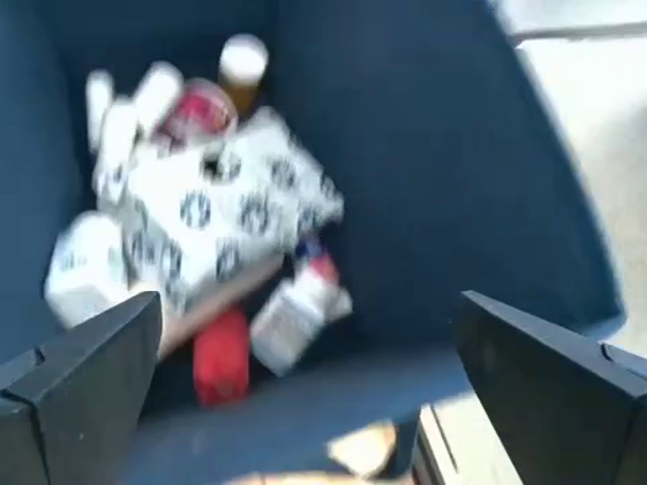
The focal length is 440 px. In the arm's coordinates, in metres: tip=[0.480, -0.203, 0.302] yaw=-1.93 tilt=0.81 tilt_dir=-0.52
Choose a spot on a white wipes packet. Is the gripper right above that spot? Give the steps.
White wipes packet: at (212, 202)
Where the gripper would land: (241, 399)
Offset right in the picture ≈ -0.030 m
Offset up in the picture ≈ 0.146 m
Picture right, in the arm's axes = (cos(yaw), sin(yaw)) = (cos(-1.93), sin(-1.93)) = (-0.352, -0.936)
Picture up, in the arm's axes = (-sin(yaw), cos(yaw)) = (0.936, -0.352)
Move = offset right * picture right + offset up * picture up = -0.030 * (-0.352, -0.936) + 0.146 * (0.936, -0.352) = (0.147, -0.023) m
Goal = tip + move = (0.480, -0.203) + (0.147, -0.023) = (0.627, -0.226) m
Distance to move = sqrt(0.147^2 + (-0.023)^2) = 0.149 m
Lined up (within 0.02 m)? 0.149 >= 0.02, so no
